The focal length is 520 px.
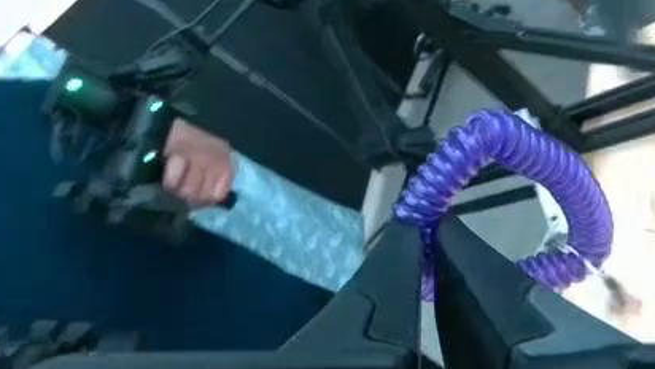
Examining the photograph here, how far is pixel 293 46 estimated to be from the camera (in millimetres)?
2914

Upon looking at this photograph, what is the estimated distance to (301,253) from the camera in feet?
8.678

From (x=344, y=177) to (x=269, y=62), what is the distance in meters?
0.773

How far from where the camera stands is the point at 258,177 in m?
2.693

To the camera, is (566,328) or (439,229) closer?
(566,328)

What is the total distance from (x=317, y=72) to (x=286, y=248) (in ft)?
3.367

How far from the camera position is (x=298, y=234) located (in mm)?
2671

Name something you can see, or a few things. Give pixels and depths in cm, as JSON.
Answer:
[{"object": "coil", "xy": [428, 210], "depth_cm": 10.1}]

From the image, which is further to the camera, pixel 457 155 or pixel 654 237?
pixel 654 237

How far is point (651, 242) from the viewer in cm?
48.1

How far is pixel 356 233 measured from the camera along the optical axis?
2827mm

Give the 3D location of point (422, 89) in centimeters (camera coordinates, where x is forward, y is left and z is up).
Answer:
(332.5, -62.2, 62.0)

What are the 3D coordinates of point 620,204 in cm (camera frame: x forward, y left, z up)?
(53.2, -31.9, -2.2)

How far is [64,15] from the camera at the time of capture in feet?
8.316

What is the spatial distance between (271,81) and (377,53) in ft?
2.849

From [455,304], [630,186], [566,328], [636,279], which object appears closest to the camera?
[566,328]

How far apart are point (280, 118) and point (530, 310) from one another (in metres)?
2.888

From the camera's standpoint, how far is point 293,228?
2.678 metres
